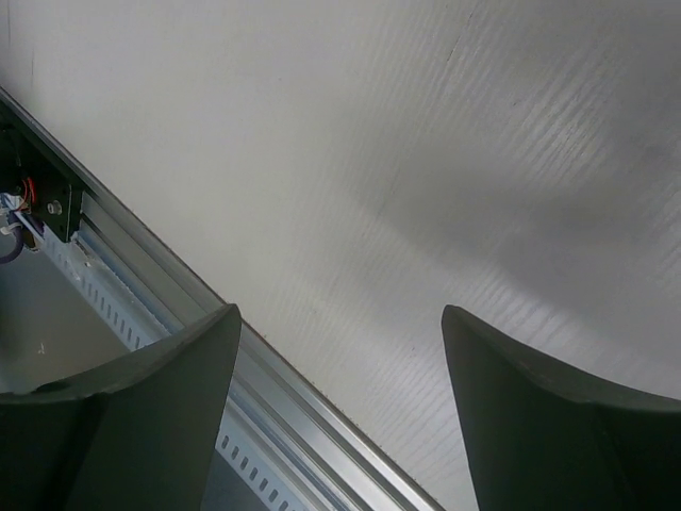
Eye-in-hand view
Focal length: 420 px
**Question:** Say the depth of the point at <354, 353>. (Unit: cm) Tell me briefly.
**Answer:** Depth: 23.9 cm.

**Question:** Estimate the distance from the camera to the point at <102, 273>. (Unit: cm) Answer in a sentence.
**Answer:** Its depth is about 36.6 cm.

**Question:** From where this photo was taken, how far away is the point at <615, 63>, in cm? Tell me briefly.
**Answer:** 14.3 cm, roughly.

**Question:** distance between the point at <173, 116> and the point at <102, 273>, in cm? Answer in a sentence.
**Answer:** It's about 17.7 cm.

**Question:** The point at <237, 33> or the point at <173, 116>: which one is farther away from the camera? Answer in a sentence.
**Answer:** I think the point at <173, 116>.

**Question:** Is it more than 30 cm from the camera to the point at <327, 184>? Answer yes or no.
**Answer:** no

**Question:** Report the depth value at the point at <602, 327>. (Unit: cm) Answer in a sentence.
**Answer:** It's roughly 16.6 cm from the lens.

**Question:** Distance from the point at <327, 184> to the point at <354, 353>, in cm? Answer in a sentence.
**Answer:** The distance is about 9.7 cm.

